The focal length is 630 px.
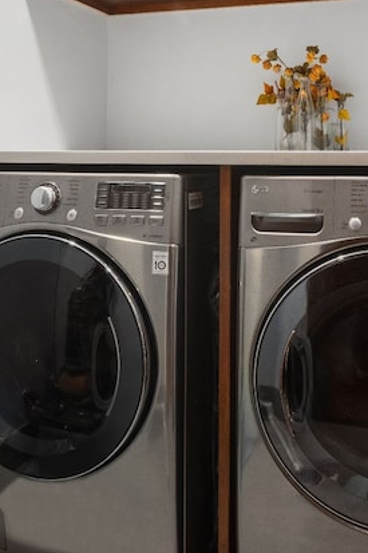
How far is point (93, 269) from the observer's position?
1588mm

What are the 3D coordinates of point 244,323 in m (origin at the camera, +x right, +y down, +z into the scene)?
(0.14, 0.10, 1.48)

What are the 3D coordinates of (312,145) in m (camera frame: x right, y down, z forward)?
(0.41, -0.42, 1.95)

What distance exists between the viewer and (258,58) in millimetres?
2090

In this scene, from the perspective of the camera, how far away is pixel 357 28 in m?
2.05

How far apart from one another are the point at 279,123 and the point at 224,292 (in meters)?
0.74

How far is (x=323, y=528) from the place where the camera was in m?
1.48

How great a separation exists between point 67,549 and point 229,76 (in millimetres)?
1544

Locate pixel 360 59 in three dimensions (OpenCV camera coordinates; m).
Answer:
(0.62, -0.76, 2.07)

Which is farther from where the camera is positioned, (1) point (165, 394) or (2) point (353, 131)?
(2) point (353, 131)

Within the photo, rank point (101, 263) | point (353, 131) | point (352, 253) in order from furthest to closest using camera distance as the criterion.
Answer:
point (353, 131) > point (101, 263) > point (352, 253)

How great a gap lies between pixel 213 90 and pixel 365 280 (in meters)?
1.24

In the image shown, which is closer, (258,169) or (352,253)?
(352,253)

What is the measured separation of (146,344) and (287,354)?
33cm

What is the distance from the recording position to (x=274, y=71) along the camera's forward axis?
216 cm

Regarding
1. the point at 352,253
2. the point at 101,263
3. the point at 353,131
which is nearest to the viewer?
the point at 352,253

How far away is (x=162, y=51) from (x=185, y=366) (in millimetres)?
1346

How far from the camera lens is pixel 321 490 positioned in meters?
1.45

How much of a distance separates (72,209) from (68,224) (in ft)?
0.12

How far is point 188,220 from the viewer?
154cm

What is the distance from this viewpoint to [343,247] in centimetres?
135

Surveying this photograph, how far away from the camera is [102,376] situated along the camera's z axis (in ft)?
5.37
